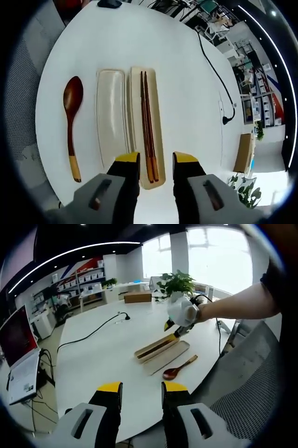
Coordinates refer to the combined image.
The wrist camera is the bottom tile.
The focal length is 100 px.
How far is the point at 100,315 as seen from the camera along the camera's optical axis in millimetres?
827

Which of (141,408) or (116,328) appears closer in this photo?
(141,408)

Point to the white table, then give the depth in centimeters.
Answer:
(93, 359), 39.5 centimeters

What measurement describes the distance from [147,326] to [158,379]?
1.170 feet

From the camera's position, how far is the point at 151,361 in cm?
38.0

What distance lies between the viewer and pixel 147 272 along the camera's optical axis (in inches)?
144.61

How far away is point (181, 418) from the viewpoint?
0.150 ft

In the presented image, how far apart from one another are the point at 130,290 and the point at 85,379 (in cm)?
407.0

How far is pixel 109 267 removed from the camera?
414.4 centimetres

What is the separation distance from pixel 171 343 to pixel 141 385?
0.775 ft

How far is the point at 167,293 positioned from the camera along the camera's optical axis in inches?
37.16

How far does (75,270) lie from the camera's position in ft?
10.852

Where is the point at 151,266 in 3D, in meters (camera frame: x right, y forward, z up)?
(0.206, 3.378, 2.945)

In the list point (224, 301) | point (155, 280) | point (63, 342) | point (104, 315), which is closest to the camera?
point (224, 301)

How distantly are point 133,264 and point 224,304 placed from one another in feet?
17.818

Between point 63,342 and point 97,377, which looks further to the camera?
point 63,342

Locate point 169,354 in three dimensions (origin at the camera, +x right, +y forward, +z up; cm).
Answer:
(9.9, 40.3, -7.3)

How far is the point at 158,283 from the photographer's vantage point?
98.4 centimetres
